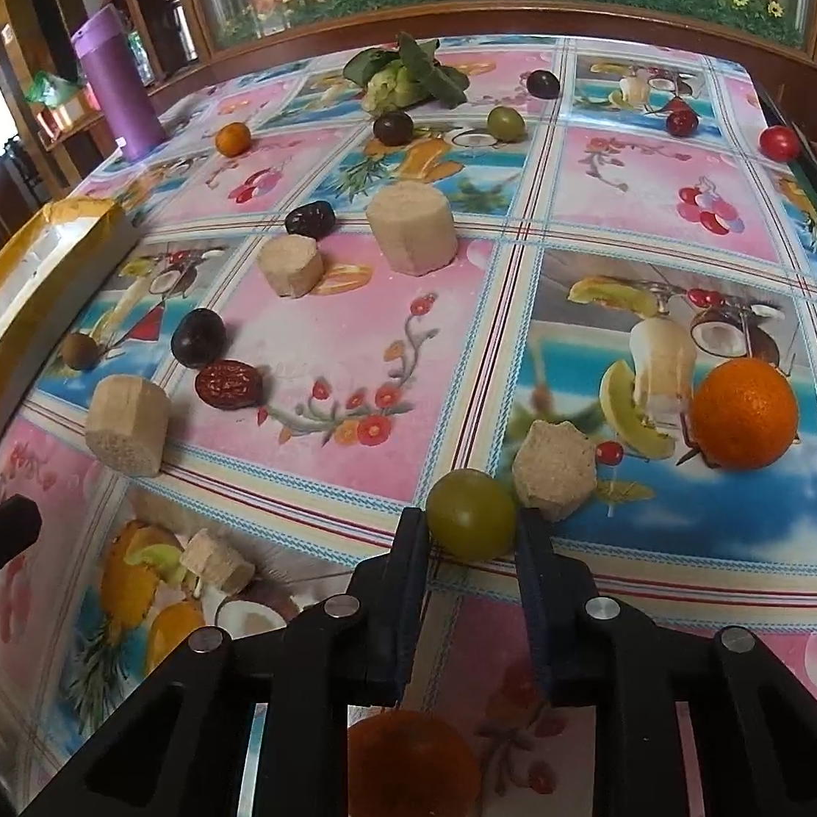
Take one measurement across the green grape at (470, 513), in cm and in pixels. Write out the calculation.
Real size ≈ 2.5 cm
Opposite edges: (460, 468), (482, 560)
Size in pixels = √((482 − 460)² + (560 − 468)²) = 95 px
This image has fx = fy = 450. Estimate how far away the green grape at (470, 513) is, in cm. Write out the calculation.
Distance from the camera = focal length × real size ÷ size in pixels = 450 × 2.5 ÷ 95 = 11.8 cm
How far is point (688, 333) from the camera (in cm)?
16.2
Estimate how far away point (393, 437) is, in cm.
15.0
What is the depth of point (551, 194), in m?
0.22
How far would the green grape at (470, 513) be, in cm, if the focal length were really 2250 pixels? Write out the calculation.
Distance from the camera = focal length × real size ÷ size in pixels = 2250 × 2.5 ÷ 95 = 59.2 cm
